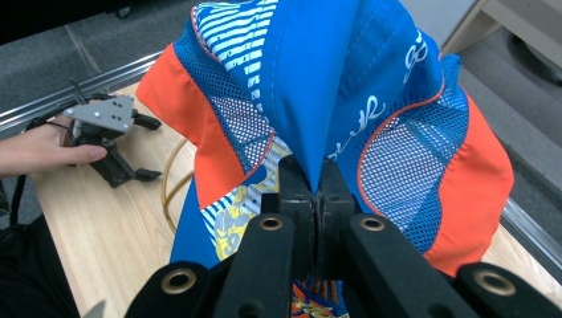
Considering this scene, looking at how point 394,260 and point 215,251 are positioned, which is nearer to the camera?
point 394,260

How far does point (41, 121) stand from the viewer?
38.0 cm

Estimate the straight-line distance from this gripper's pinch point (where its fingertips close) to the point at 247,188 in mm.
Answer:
30

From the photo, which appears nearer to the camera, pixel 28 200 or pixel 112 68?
pixel 28 200

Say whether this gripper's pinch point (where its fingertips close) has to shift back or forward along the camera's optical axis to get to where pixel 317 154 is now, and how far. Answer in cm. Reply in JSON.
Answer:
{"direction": "back", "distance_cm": 2.1}

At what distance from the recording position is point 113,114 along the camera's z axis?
0.37m

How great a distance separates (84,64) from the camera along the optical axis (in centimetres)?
132.9

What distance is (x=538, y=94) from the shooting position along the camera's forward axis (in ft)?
4.82

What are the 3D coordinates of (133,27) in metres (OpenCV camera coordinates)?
(-0.750, -0.670, 1.456)

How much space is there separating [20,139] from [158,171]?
0.576 feet

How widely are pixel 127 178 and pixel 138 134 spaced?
112 millimetres

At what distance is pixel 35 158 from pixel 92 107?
10.2cm

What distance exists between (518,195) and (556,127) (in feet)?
1.55

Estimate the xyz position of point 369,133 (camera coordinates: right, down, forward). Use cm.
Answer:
(3.8, -1.1, 12.4)

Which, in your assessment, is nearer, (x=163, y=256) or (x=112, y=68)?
(x=163, y=256)

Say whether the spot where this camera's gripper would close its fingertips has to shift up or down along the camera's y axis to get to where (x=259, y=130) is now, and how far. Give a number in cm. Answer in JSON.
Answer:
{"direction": "up", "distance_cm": 1.9}

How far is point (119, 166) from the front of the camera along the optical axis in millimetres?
411

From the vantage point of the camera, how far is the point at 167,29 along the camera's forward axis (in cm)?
146.9

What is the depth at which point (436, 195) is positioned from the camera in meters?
0.12

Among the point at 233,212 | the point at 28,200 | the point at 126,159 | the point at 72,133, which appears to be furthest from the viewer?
the point at 28,200

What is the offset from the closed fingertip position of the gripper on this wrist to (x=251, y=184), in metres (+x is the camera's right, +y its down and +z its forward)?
(-0.022, 0.005, 0.016)

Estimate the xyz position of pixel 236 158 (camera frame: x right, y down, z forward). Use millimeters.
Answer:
(-20, 0, 133)

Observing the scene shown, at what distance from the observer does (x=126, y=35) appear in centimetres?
142.9

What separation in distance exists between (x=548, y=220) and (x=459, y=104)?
1488 millimetres

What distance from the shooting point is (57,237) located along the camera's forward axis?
41.4 centimetres

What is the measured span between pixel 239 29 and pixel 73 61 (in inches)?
63.11

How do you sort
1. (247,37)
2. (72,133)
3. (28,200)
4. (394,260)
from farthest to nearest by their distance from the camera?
(28,200) > (72,133) > (247,37) > (394,260)
